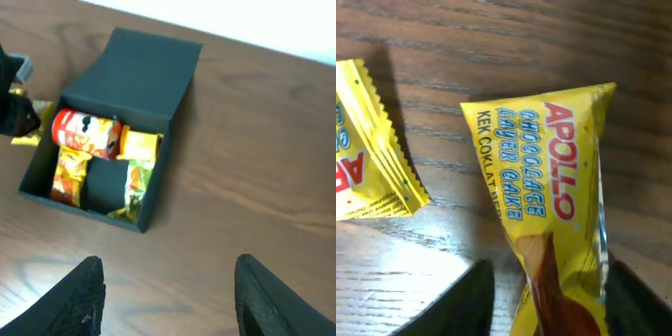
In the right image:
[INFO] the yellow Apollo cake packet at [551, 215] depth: 4 inches
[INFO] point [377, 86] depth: 5 inches
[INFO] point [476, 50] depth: 5 inches
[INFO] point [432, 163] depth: 5 inches
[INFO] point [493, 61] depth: 5 inches
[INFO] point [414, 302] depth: 5 inches
